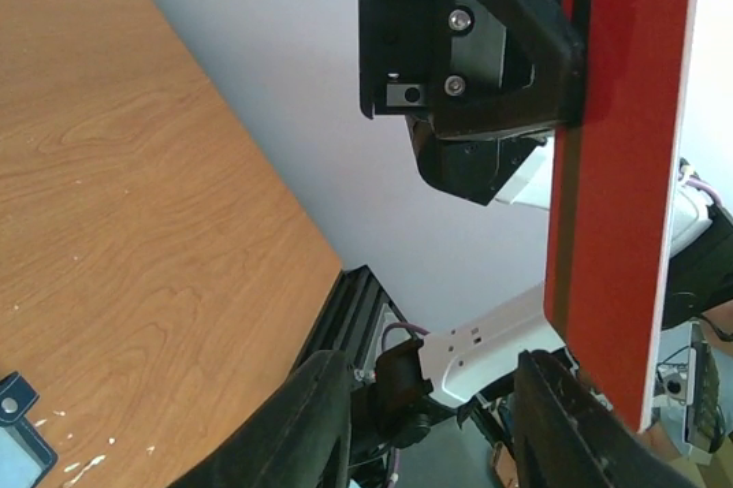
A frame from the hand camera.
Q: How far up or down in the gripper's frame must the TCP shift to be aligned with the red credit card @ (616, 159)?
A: The TCP, moving up or down in gripper coordinates to center on the red credit card @ (616, 159), needs to go 3.2 cm up.
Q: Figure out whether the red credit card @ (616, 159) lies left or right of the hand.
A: From the hand's current position, the red credit card @ (616, 159) is to the right.
